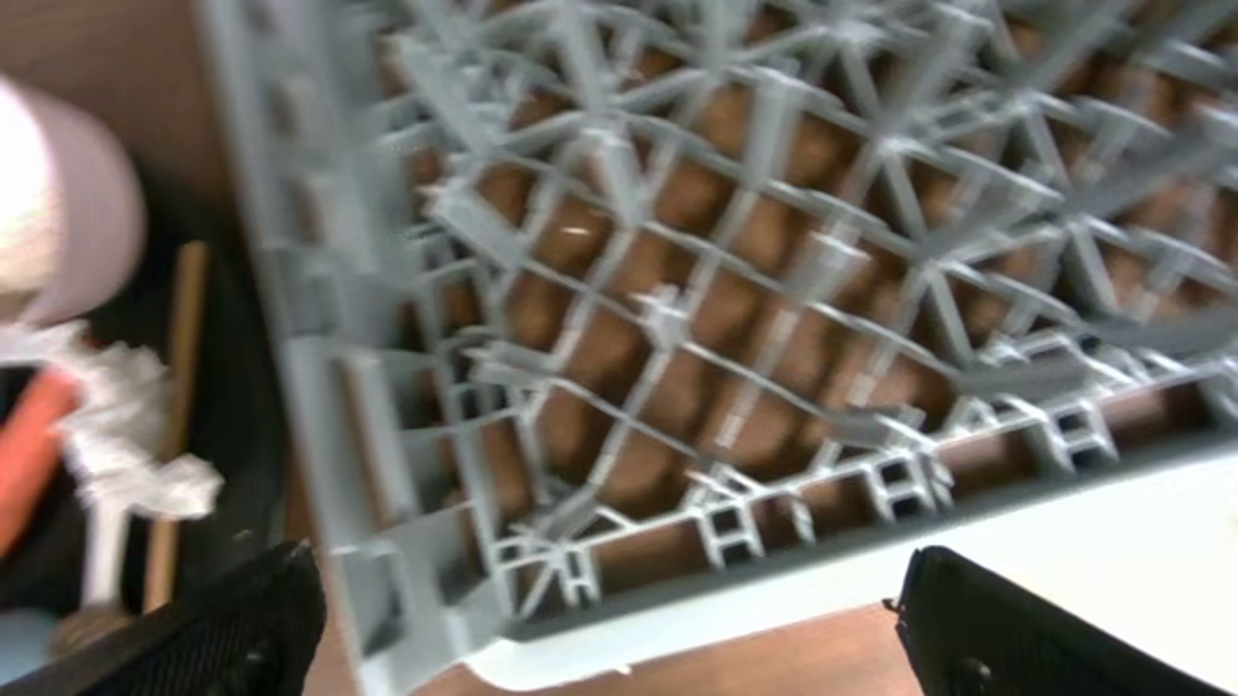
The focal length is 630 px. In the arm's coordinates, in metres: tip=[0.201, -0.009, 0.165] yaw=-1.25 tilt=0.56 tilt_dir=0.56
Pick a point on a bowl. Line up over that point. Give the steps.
Bowl: at (70, 194)
Where the gripper would land: (675, 474)
Error right in the picture ~ -0.245 m
Error up in the picture ~ 0.113 m
Picture right, in the arm's axes = (cos(yaw), sin(yaw)) = (cos(-1.25), sin(-1.25)) = (0.315, -0.949)
Picture up, in the arm's axes = (-sin(yaw), cos(yaw)) = (0.949, 0.315)
Move = error right * picture right + error up * picture up = -0.245 * (0.315, -0.949) + 0.113 * (0.949, 0.315) = (0.030, 0.268) m
New position = tip + move = (0.201, -0.009) + (0.030, 0.268) = (0.231, 0.259) m
Length of the move = sqrt(0.030**2 + 0.268**2) = 0.270 m
Already lined up (within 0.02 m)? 0.270 >= 0.02, so no
